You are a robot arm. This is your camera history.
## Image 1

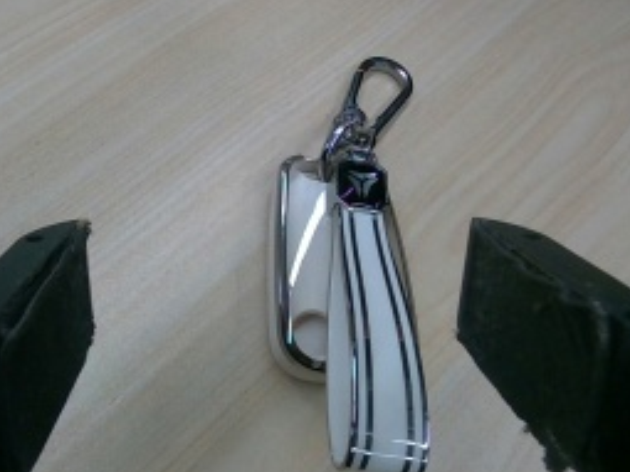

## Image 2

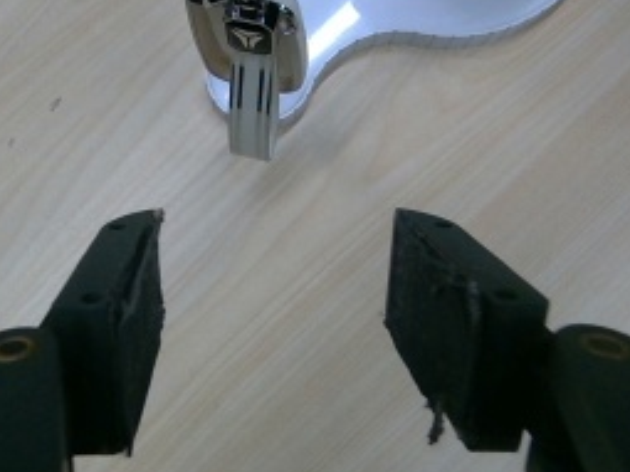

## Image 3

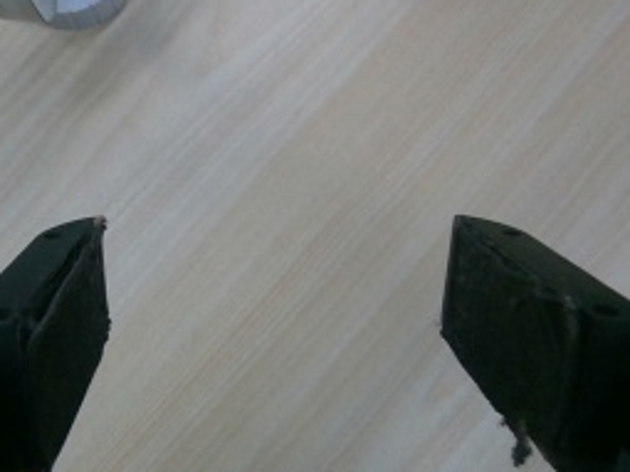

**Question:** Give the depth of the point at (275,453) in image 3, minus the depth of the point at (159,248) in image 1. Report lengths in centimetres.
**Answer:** 7.3

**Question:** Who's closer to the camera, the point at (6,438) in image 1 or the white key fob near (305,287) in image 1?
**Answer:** point at (6,438) in image 1

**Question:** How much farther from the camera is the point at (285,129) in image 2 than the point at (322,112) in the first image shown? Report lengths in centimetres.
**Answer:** 10.0

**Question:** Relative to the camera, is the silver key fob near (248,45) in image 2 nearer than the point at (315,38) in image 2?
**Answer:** Yes

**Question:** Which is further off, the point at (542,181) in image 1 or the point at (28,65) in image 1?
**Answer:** point at (542,181) in image 1

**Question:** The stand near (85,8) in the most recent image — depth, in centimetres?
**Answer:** 22.6

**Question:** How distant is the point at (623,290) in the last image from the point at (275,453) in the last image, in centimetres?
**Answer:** 17.4

